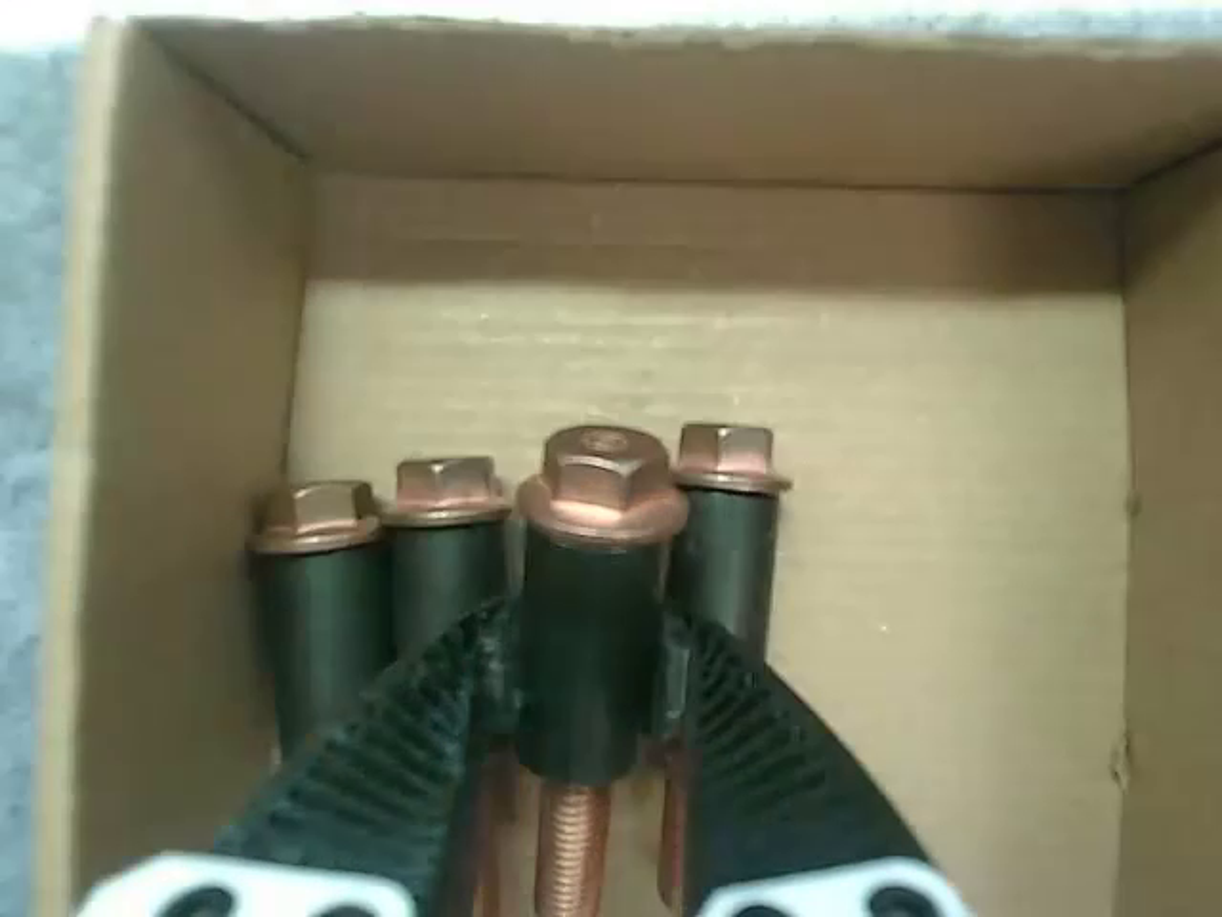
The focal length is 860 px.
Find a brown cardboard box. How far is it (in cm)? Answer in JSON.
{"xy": [367, 243], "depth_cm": 14.8}
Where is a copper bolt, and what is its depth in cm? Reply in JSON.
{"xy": [575, 812], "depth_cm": 11.6}
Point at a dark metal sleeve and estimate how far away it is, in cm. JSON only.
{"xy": [592, 600], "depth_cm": 10.6}
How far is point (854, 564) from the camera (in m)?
0.147
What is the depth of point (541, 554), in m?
0.107
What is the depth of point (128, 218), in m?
0.097
